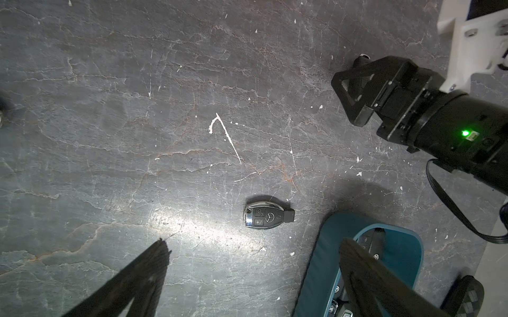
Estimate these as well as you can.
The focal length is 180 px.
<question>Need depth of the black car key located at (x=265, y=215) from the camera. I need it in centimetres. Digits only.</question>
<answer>24.3</answer>
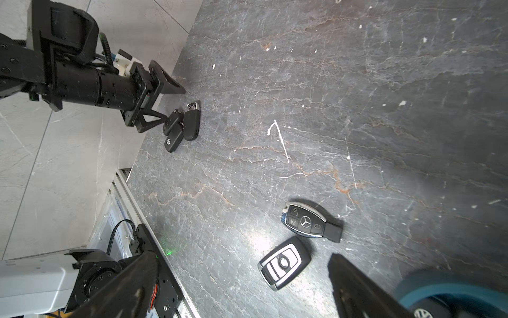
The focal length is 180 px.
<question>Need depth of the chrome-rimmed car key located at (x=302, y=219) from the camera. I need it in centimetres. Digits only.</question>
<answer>22.7</answer>
